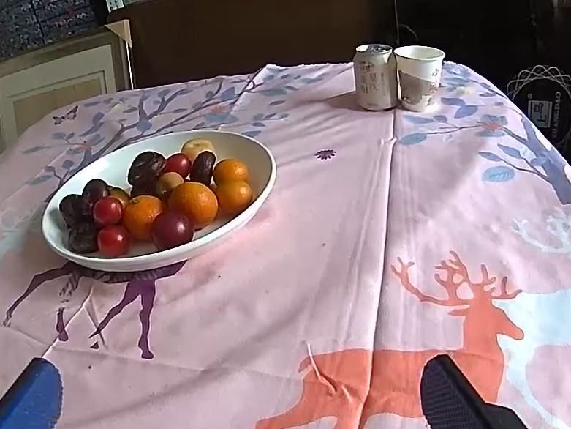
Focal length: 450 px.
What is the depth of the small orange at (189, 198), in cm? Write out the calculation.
Actual span ≈ 4.6 cm
Opposite edges: (175, 188), (215, 217)
Span in pixels = √((215 − 175)² + (217 − 188)²) = 49 px
Distance = focal length × actual span / span in pixels = 450 × 4.6 / 49 = 42.2 cm
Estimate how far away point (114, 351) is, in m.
0.334
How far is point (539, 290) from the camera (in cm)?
29.6
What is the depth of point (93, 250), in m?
0.429
